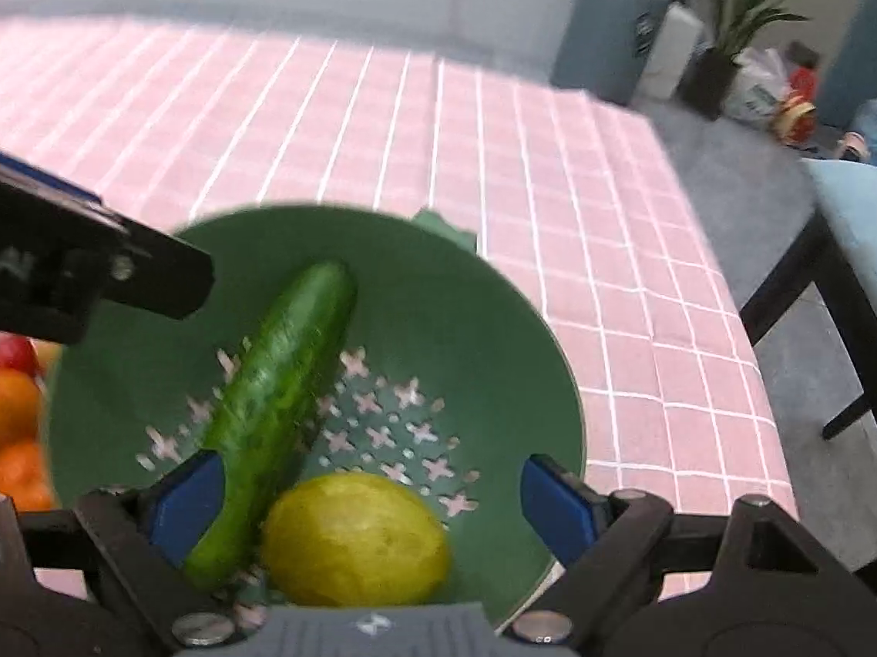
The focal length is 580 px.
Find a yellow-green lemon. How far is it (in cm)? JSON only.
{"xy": [356, 541], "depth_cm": 17.5}
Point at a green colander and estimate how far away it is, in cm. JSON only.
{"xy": [460, 330], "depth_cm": 25.4}
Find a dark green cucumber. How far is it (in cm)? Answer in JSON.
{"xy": [275, 407], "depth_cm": 21.5}
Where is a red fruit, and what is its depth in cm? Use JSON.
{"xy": [9, 354], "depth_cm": 22.7}
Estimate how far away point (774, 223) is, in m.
1.208
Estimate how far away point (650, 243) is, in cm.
39.6
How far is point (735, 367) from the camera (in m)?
0.331
